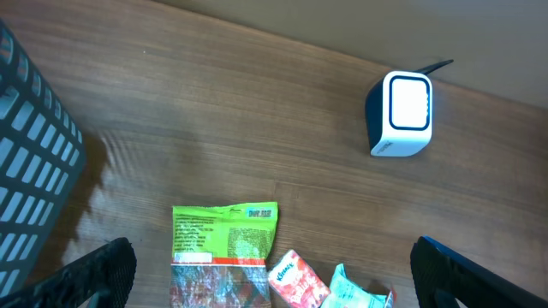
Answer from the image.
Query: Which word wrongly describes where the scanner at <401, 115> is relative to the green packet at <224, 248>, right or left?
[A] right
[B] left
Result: B
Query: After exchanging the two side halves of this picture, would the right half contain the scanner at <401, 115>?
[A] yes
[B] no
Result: B
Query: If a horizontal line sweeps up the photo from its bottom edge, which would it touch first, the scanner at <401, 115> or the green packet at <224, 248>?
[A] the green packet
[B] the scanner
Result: A
